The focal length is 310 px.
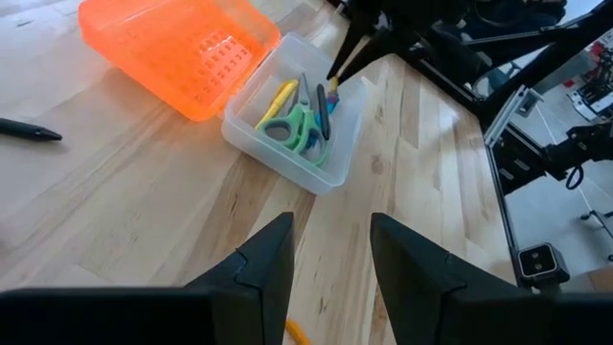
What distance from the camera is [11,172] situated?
0.197m

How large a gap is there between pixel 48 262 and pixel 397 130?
0.449 metres

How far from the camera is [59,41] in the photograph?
269 millimetres

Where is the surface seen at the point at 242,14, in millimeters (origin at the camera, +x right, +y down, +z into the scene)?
(-88, -213, 411)

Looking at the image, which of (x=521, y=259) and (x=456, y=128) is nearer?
(x=521, y=259)

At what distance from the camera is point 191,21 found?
1.199 ft

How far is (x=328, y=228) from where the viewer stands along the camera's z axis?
1.008ft

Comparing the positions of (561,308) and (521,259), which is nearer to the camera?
(561,308)

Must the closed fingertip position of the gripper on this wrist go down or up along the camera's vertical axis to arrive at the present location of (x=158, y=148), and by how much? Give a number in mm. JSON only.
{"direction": "up", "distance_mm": 42}

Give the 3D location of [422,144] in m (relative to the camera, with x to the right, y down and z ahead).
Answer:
(0.189, -0.051, 0.513)

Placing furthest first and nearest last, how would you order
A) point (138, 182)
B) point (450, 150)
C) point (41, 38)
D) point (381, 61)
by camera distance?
1. point (381, 61)
2. point (450, 150)
3. point (41, 38)
4. point (138, 182)

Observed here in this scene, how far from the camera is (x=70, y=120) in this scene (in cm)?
23.5

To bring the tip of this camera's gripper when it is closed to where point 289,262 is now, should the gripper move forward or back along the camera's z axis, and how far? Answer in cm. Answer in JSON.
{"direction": "back", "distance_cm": 1.8}

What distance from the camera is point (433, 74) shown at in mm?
711

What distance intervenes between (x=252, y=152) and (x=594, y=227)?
4063mm

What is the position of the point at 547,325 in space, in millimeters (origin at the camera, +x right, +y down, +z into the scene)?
(29, 18, 37)

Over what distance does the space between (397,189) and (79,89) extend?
353 millimetres

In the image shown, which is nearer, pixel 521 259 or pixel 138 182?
pixel 138 182

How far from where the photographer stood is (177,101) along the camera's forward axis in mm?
272

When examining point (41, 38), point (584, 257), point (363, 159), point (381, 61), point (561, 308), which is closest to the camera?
point (561, 308)

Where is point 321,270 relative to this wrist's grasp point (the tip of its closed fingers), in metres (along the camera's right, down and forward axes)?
(0.001, 0.066, 0.166)

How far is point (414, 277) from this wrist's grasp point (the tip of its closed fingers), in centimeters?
4.1

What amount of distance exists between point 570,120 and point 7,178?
5.525 meters

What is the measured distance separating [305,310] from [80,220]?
0.564 feet

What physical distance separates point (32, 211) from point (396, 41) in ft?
0.995

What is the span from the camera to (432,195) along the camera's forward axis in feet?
1.443

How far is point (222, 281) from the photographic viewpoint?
0.061 m
